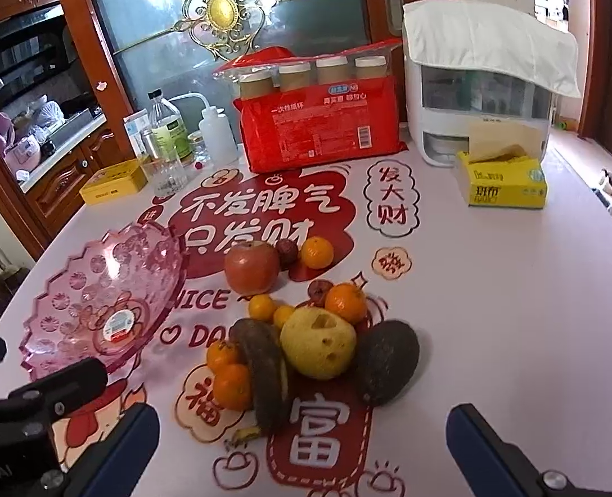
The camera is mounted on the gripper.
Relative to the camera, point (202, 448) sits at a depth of 11 inches.
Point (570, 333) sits 12 inches from the camera.
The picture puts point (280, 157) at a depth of 24 inches.
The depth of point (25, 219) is 43 inches.
